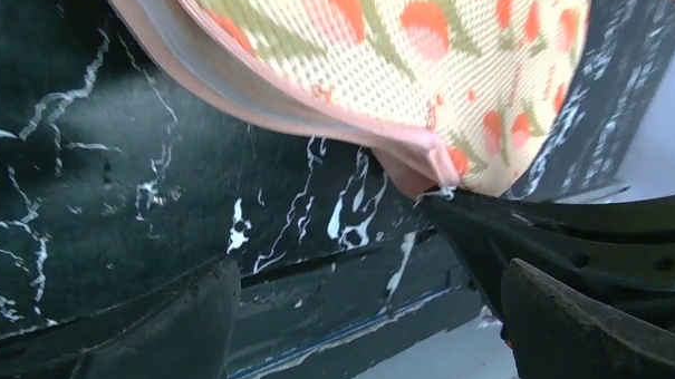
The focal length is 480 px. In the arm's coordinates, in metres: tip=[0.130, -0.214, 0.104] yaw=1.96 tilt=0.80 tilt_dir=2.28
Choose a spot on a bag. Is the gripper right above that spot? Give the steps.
Bag: at (389, 44)
Where the gripper would land: (216, 157)
Error right in the picture ≈ 0.043 m
Error up in the picture ≈ 0.052 m
Picture right, in the arm's axes = (cos(yaw), sin(yaw)) = (cos(1.96), sin(1.96)) = (-0.379, 0.925)
Picture up, in the arm's axes = (-sin(yaw), cos(yaw)) = (-0.925, -0.379)
Move = error right × picture right + error up × picture up = 0.043 × (-0.379, 0.925) + 0.052 × (-0.925, -0.379) = (-0.064, 0.020) m
New position = tip + move = (0.130, -0.214) + (-0.064, 0.020) = (0.066, -0.194) m
Length of the move = √((-0.064)² + 0.020²) = 0.067 m
Lined up (within 0.02 m)? 0.067 ≥ 0.02, so no
